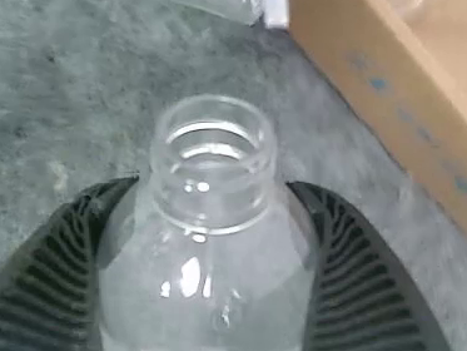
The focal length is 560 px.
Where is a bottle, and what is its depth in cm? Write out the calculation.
Position in the image: (208, 258)
Endpoints: (99, 249), (316, 249)
Apparent size = 316 − 99 = 217 px
True size ≈ 4.2 cm
Depth = focal length × true size ÷ apparent size = 560 × 4.2 ÷ 217 = 10.8 cm
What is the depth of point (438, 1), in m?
0.225
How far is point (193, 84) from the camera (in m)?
0.195
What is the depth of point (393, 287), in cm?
9.6
